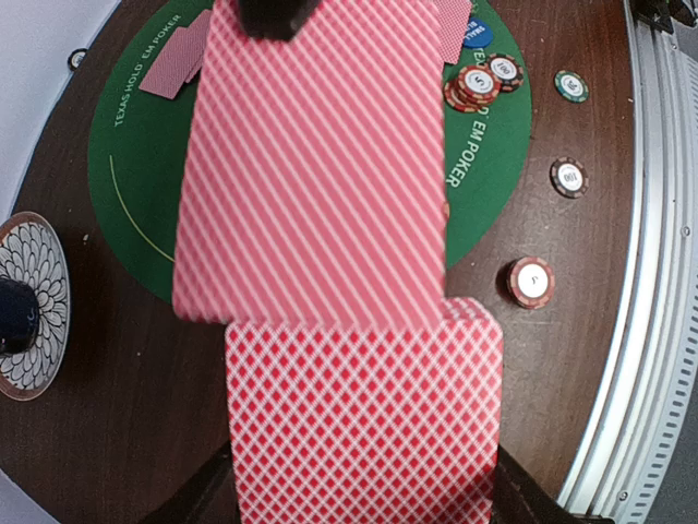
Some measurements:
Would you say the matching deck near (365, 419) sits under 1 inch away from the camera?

nope

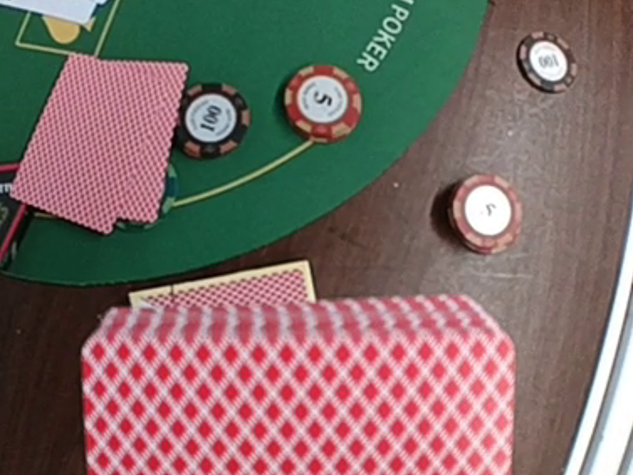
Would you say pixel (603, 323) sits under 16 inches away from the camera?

yep

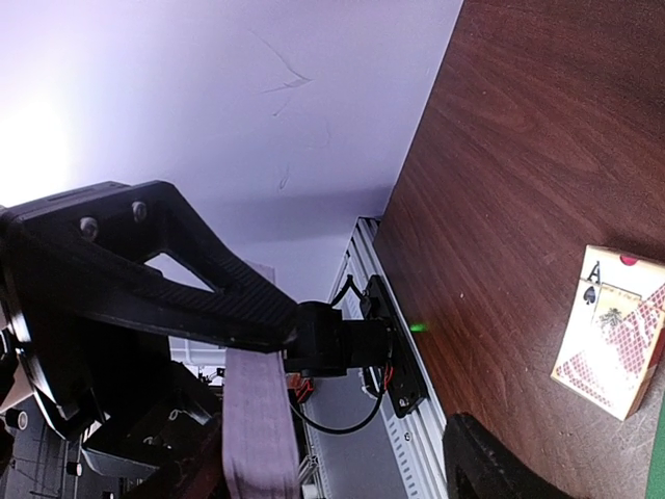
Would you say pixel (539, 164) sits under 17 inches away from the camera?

yep

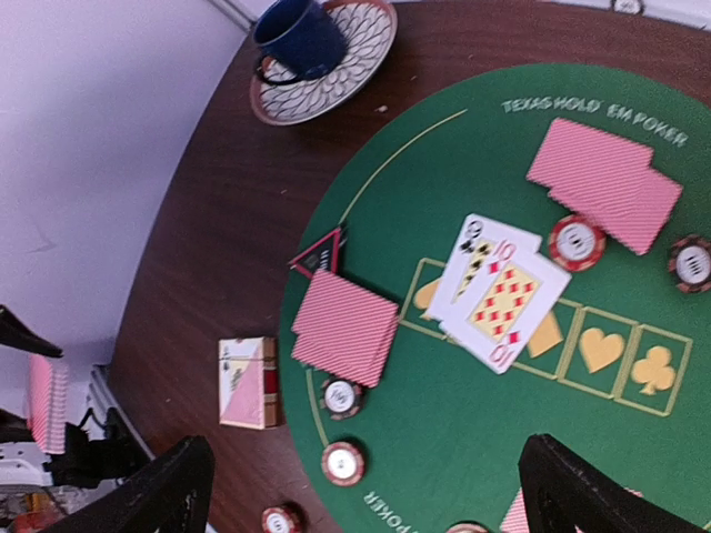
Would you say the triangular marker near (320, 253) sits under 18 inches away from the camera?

yep

